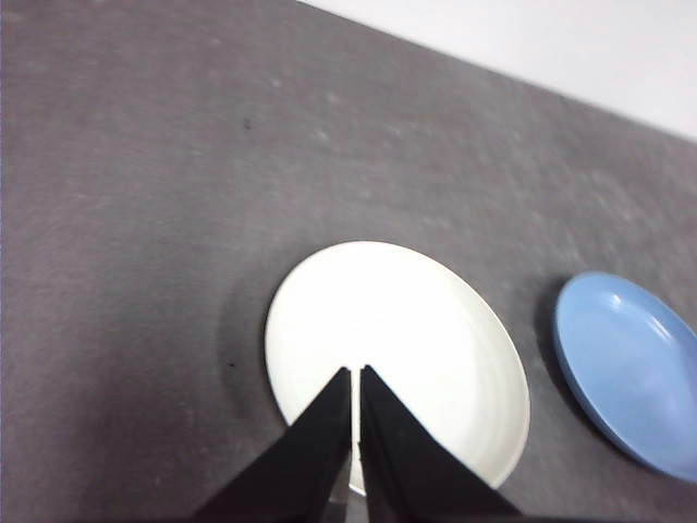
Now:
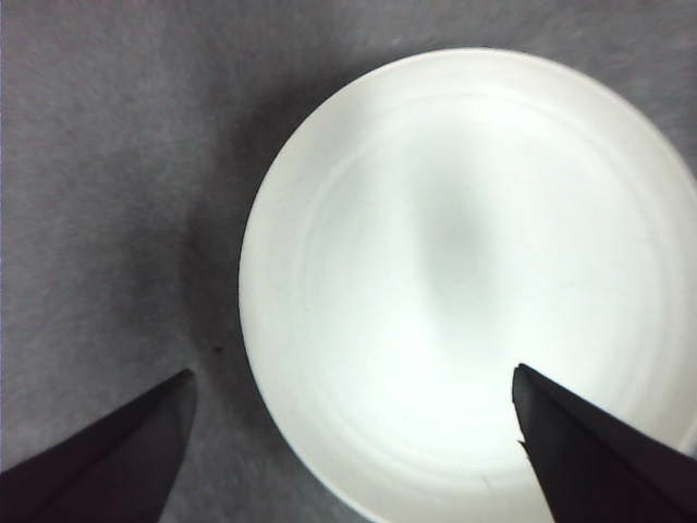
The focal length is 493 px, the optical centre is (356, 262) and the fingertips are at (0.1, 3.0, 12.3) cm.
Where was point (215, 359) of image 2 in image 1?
[228, 369]
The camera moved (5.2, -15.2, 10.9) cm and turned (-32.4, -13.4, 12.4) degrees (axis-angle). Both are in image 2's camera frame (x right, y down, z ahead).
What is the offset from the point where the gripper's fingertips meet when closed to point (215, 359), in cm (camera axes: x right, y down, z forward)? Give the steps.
Same point in image 1: (228, 369)
Lens distortion: small
Without the rotation = (228, 369) rotated by (32.4, 13.4, -12.4) degrees = (341, 96)
Shift in y = 96 − 359 = -263 px
Pixels from centre = 96 − 262 = -166 px
Depth = (focal length × move down − pixels from centre × move ahead) / shift = (493 × (-15.2) − (-166) × 10.9) / (-263) = (-7493.6 − (-1809.4)) / (-263) = -5684.2 / (-263) = 21.6 cm
Right of the camera = (x − centre x) × depth / focal length = (215 − 356) × 21.6 / 493 = -6.2 cm
Down from the camera = (y − centre y) × depth / focal length = (359 − 262) × 21.6 / 493 = 4.2 cm
From the fingertips = (right, down, depth) − fingertips = (-6.2, 4.2, 21.6) − (0.1, 3.0, 12.3) = (-6.3, 1.2, 9.3) cm
Between the fingers? no
